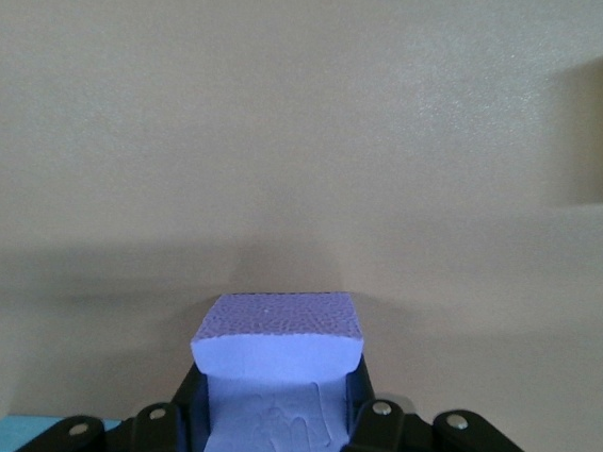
### Which is closer to where the photo was taken from, the surface at column 586, row 214 or the purple block located at column 276, row 333?
The purple block located at column 276, row 333

### Can you estimate how far the purple block located at column 276, row 333 is from the surface at column 537, row 336?
Roughly 14.1 centimeters

### Calculate the distance from the surface at column 586, row 214 to the surface at column 559, row 103.
Roughly 5.3 centimeters

### Please report the distance between the lens and the surface at column 68, row 96.
Roughly 19.2 centimeters

